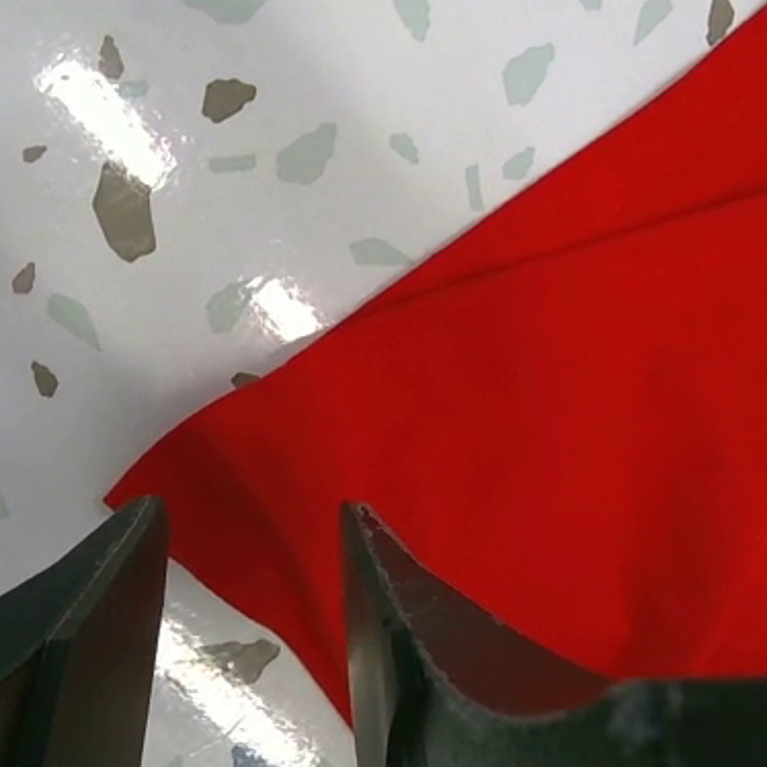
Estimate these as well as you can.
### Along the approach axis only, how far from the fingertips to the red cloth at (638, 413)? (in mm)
The red cloth at (638, 413): 47 mm.

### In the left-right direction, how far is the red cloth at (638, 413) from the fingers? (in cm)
Maybe 9 cm right.

